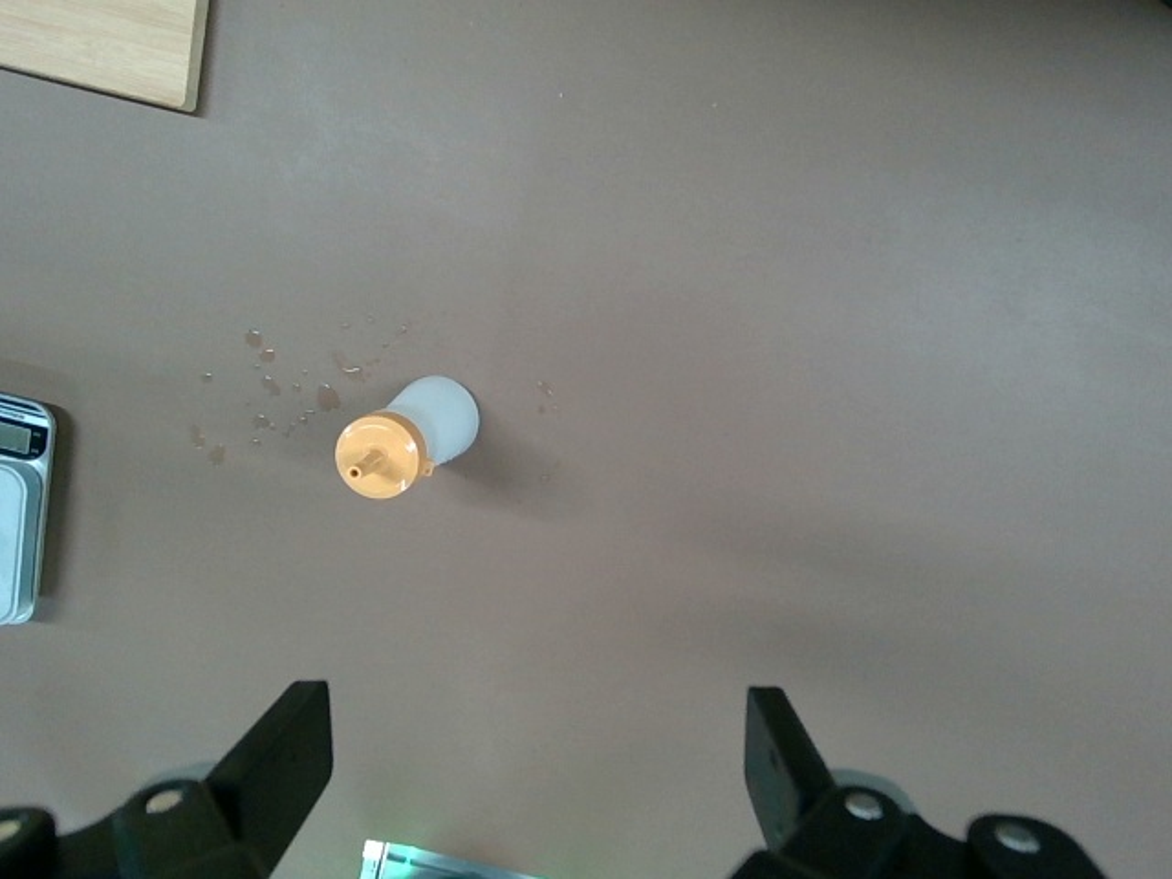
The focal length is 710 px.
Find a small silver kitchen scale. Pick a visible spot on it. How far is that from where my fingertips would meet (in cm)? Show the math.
Where the fingertips would meet: pixel (543, 700), depth ≈ 16.4 cm
Small silver kitchen scale: pixel (26, 422), depth ≈ 58.7 cm
Ahead = object depth - fingertip depth = 58.7 - 16.4 = 42.3 cm
Right of the fingertips ≈ -46.1 cm
Down from the fingertips ≈ -7.7 cm
Straight-line distance = sqrt(ahead^2 + right^2 + down^2) = sqrt(42.3^2 + (-46.1)^2 + (-7.7)^2) = 63.0 cm
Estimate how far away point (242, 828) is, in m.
0.114
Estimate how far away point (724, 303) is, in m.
0.574
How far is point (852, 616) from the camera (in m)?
0.620
